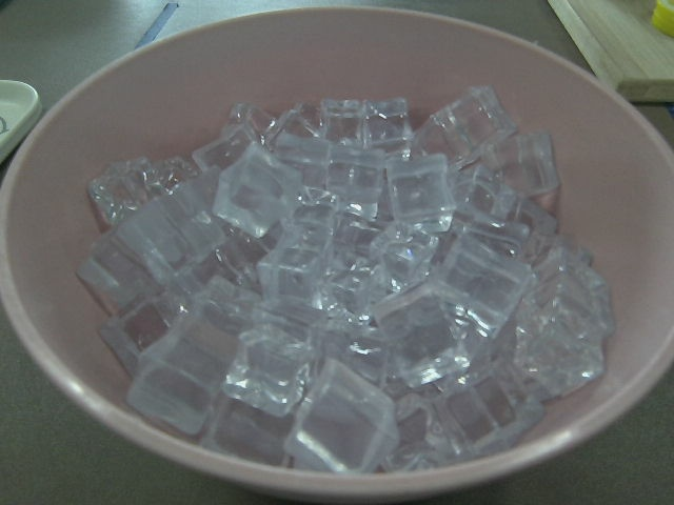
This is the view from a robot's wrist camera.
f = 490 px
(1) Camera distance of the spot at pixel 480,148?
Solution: It's roughly 8.2 in from the lens.
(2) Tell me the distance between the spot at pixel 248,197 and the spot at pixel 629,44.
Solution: I get 13.6 in.
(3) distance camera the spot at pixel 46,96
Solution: 13.4 in, roughly.
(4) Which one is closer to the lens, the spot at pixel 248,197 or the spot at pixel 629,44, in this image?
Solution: The nearer one is the spot at pixel 248,197.
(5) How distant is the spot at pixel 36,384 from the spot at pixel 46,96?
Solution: roughly 9.1 in
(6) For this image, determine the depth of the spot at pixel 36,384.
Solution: About 7.9 in from the camera.
